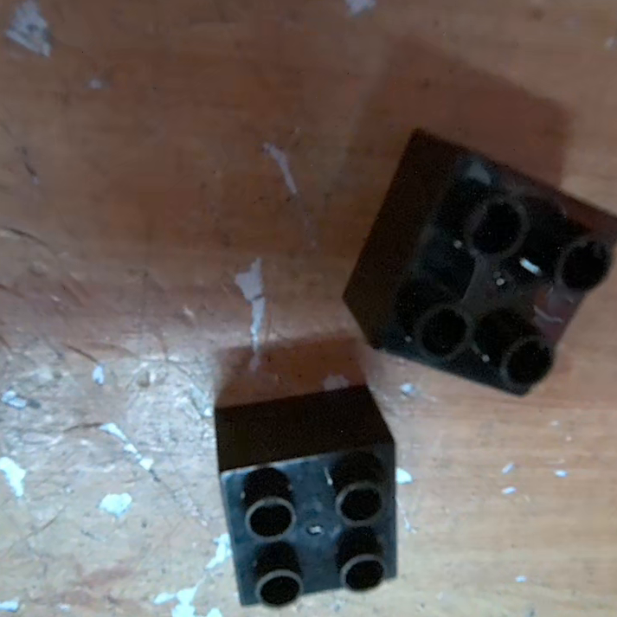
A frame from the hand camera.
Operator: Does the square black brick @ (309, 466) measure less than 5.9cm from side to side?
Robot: yes
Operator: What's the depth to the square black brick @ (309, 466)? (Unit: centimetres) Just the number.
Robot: 10.2
